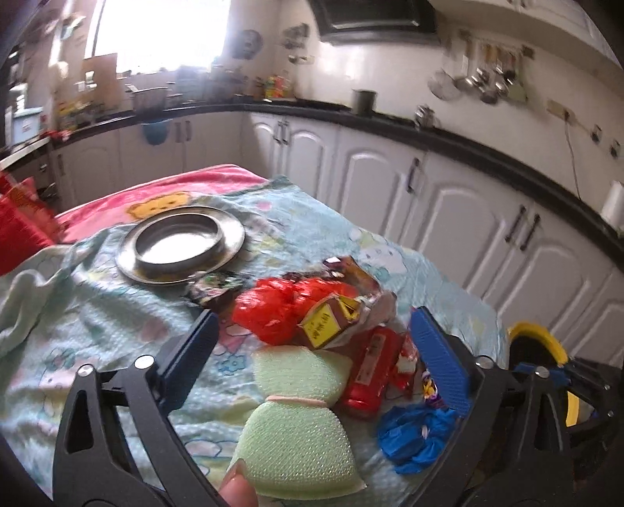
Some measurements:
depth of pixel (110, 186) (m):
0.986
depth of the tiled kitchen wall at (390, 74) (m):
1.129
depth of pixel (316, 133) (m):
1.028
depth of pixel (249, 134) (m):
1.417
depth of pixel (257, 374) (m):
0.163
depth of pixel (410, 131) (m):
0.699
